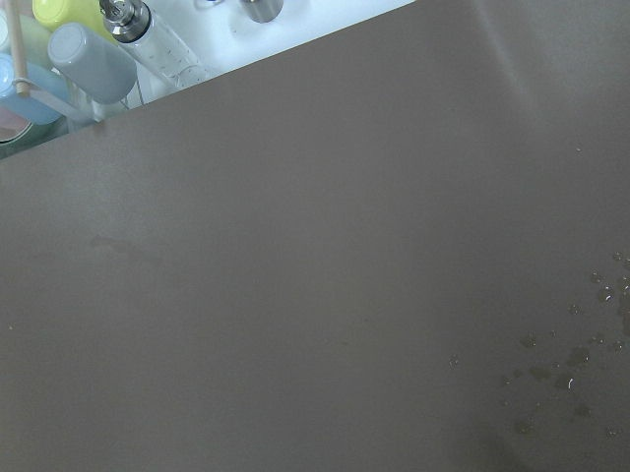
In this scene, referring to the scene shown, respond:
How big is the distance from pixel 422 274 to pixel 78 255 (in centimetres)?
40.5

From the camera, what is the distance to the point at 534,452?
1.381 feet

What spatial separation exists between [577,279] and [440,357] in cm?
14.8

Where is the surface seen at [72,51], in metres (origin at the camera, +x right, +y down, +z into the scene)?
(-0.277, -0.213, 0.520)

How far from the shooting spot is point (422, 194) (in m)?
0.473

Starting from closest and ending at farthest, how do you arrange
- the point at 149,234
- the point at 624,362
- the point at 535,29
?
the point at 624,362
the point at 535,29
the point at 149,234

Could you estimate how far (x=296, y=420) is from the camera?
1.546 feet

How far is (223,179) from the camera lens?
52.3 centimetres

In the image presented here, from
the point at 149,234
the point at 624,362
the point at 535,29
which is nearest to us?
the point at 624,362

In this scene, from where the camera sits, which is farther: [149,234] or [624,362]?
[149,234]

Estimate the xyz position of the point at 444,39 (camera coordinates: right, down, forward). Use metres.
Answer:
(0.138, -0.212, 0.488)

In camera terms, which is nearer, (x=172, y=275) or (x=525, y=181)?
(x=525, y=181)

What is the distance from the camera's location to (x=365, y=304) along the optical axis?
471 millimetres

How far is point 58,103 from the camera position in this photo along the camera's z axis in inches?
22.37

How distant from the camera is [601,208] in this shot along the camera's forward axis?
0.435 meters

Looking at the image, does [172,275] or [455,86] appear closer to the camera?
[455,86]

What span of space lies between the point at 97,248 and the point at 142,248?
5.9 centimetres

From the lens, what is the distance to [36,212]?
0.572 meters

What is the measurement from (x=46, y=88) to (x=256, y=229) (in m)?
0.317

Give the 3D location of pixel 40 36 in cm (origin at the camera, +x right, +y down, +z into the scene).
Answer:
(-34.9, -25.7, 57.8)

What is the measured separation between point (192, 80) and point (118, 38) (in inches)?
4.86

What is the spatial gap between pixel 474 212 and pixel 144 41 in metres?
0.415

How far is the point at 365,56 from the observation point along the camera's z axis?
1.657 feet
